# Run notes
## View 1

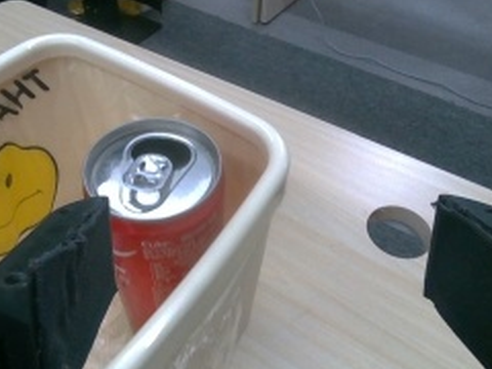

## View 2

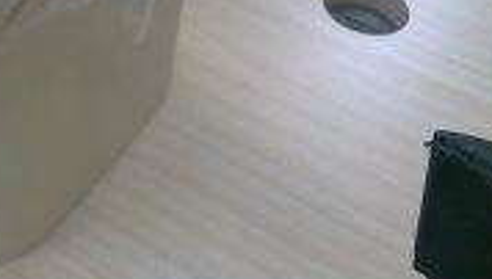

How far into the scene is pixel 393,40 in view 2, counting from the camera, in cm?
Approximately 35.1 cm.
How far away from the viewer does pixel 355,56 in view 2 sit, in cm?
Somewhere near 33.8 cm.
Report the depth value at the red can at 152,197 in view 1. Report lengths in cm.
Somewhere near 16.5 cm.
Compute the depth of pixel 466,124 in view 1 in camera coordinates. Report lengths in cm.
Depth: 140.0 cm.
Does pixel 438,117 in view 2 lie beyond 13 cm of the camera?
yes
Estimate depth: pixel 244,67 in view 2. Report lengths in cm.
That's 32.1 cm.
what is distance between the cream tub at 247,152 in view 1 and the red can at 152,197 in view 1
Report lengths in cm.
About 6.0 cm, straight-line.
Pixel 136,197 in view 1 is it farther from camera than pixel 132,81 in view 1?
no
